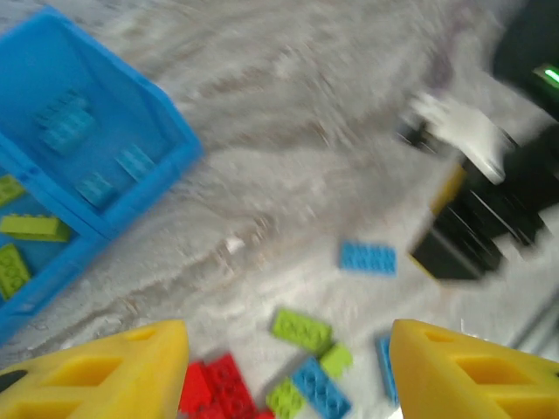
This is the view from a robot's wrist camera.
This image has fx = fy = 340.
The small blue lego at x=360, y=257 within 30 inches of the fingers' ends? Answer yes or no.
yes
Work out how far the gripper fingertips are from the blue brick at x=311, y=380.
Close to 11.7 inches.
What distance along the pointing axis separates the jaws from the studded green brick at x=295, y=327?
Roughly 8.6 inches ahead of the tips.
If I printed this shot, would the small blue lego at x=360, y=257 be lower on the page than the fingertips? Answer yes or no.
No.
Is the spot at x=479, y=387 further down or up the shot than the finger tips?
The spot at x=479, y=387 is further down in the shot.
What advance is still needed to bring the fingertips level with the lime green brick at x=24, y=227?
Still 10.5 inches.
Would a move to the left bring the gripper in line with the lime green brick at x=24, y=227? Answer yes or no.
yes
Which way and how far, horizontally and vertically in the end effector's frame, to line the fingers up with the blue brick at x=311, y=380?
To center the blue brick at x=311, y=380 on the tool axis, the gripper moves 1.0 inches to the right and 9.4 inches down.
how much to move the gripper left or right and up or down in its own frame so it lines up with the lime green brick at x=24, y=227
The in-plane displacement from the gripper axis to the lime green brick at x=24, y=227 amounts to 11.8 inches to the left and 4.4 inches down.
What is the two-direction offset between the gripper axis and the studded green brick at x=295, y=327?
Shift 0.4 inches to the right and 8.3 inches down.
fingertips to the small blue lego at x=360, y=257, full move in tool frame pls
The TCP reaches the small blue lego at x=360, y=257 after a tool-frame translation of 3.4 inches to the right, 6.0 inches down and 10.7 inches forward.
